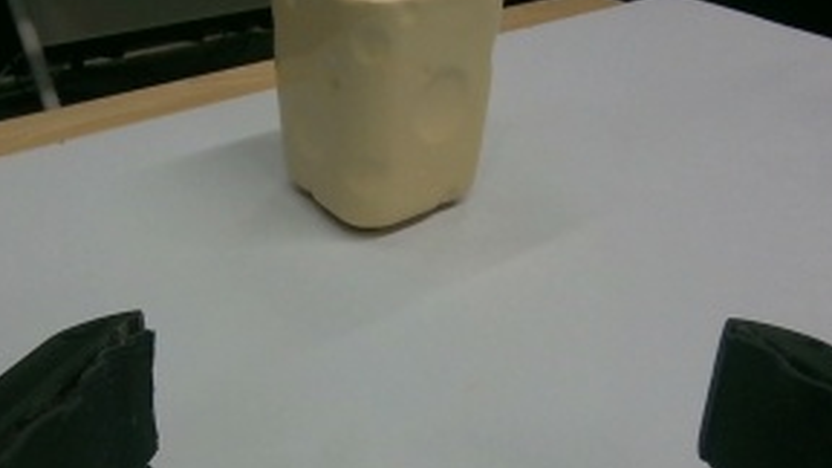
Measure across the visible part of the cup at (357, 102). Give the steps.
Real span ≈ 9.9 cm
Edge pixels: (278, 102), (486, 102)
Span in the image = 486 - 278 = 208 px
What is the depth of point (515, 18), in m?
0.618
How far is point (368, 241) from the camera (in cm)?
31.0
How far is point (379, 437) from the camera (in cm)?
22.5
